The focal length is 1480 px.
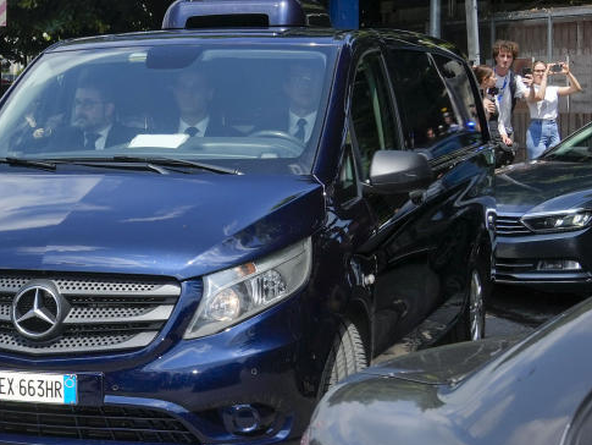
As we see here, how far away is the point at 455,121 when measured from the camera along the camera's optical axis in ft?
25.7

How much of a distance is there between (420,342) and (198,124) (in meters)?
1.39

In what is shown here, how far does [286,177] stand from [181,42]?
1289mm

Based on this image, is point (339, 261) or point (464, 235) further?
point (464, 235)

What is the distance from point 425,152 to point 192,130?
1.23m

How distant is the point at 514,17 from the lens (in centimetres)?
1962

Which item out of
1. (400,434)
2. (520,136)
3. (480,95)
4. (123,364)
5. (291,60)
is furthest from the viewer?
(520,136)

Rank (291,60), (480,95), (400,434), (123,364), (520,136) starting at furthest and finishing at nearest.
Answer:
(520,136), (480,95), (291,60), (123,364), (400,434)

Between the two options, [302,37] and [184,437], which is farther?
[302,37]

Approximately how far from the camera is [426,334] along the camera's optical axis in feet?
22.0

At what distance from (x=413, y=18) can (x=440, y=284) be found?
16.2 meters

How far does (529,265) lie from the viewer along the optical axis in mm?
10387

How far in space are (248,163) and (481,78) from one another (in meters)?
8.07

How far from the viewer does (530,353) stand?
8.65 feet

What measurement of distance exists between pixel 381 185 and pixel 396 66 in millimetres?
1250

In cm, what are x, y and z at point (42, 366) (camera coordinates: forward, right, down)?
(518, -90, 51)

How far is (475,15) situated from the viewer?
531 inches

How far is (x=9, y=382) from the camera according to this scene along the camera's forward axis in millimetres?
5218

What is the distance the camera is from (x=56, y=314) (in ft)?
17.1

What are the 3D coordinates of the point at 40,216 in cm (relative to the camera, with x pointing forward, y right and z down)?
(552, -96, -2)

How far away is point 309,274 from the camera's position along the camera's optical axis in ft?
17.7

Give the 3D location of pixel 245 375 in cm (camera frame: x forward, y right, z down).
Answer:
(511, -17, 53)
